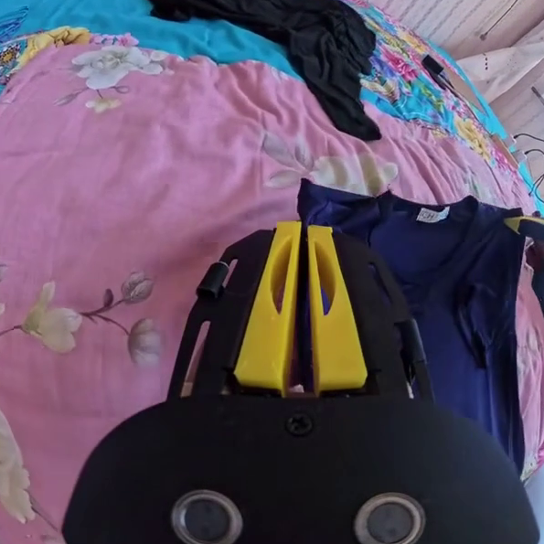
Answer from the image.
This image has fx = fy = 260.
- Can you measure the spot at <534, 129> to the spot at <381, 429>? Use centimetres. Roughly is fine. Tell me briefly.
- The distance is about 226 centimetres.
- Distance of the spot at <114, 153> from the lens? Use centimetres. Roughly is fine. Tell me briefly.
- Its depth is about 22 centimetres.
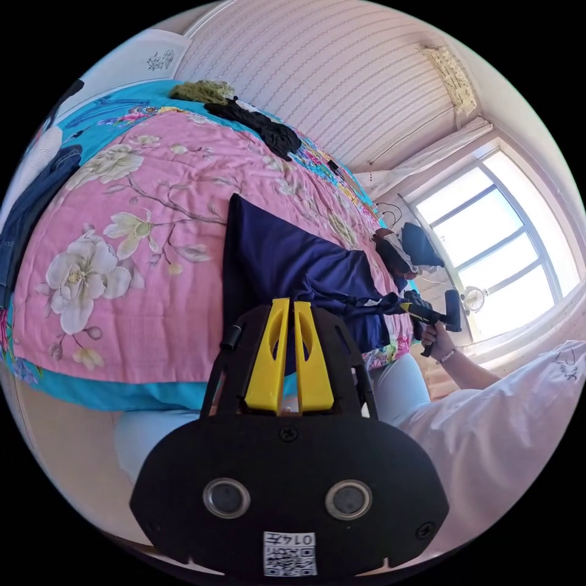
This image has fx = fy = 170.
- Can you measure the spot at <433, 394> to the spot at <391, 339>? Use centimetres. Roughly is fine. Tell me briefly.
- The distance is about 145 centimetres.
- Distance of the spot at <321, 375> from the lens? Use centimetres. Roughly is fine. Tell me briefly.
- Its depth is about 7 centimetres.
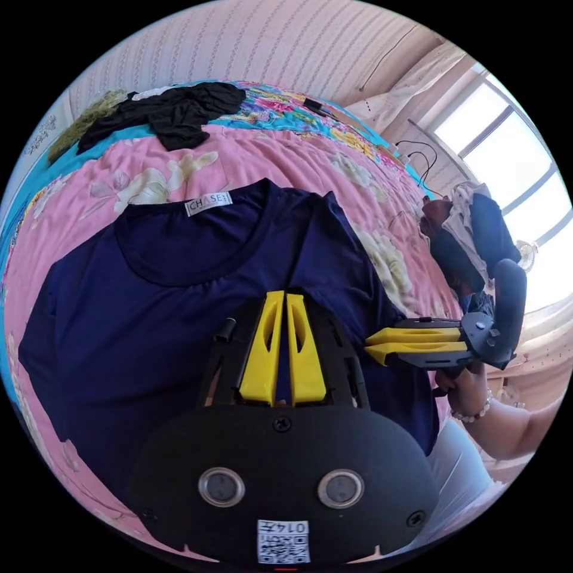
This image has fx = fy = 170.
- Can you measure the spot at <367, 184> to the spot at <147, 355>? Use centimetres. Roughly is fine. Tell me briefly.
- The distance is about 49 centimetres.
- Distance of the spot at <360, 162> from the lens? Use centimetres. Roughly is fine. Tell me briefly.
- Its depth is about 38 centimetres.
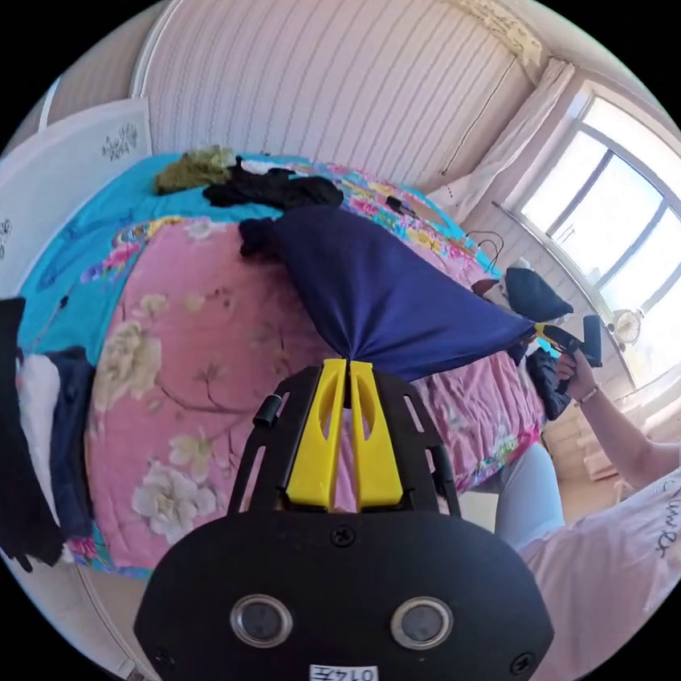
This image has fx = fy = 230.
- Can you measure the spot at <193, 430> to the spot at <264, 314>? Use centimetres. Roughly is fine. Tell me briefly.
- The distance is about 27 centimetres.
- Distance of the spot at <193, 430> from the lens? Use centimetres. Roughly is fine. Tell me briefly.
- Its depth is about 29 centimetres.
